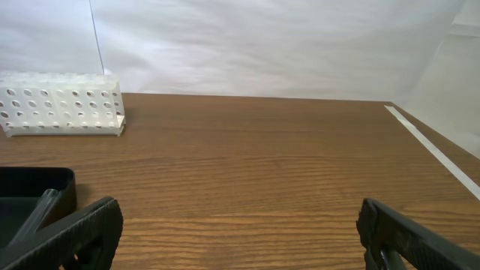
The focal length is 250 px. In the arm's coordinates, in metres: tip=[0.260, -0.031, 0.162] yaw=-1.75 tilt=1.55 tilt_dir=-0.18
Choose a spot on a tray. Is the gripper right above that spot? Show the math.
Tray: pixel (37, 178)
Going straight down, the gripper lands: below the picture
Gap right in the picture ≈ -0.240 m
Gap up in the picture ≈ 0.158 m
Picture right, in the arm's axes = (cos(yaw), sin(yaw)) = (cos(-1.75), sin(-1.75)) = (-0.178, -0.984)
Picture up, in the arm's axes = (-sin(yaw), cos(yaw)) = (0.984, -0.178)
Move = gap right * picture right + gap up * picture up = -0.240 * (-0.178, -0.984) + 0.158 * (0.984, -0.178) = (0.198, 0.208) m
Goal = tip + move = (0.260, -0.031) + (0.198, 0.208) = (0.458, 0.177) m
Length of the move = sqrt(0.198^2 + 0.208^2) = 0.287 m
Lined up (within 0.02 m)? 0.287 >= 0.02, so no
